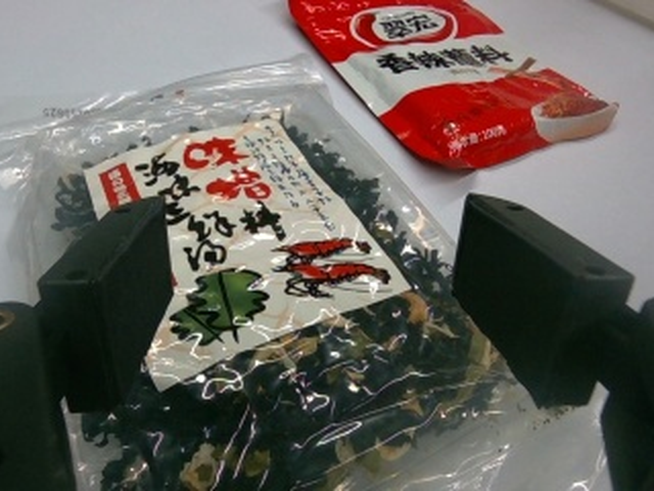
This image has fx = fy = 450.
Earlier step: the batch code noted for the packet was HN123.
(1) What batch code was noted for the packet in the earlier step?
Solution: The batch code noted for the packet was HN123.
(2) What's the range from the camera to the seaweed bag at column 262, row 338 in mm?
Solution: 144
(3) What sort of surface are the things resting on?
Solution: They are resting on a plain, whitish surface.
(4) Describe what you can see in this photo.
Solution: A clear plastic bag of dark dried food, with a label showing red shrimp and a green leaf, lies between two black gripper fingers. Behind it is a red and white packet with Chinese writing. Both are on a pale surface.
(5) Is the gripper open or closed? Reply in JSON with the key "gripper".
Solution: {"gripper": "open"}
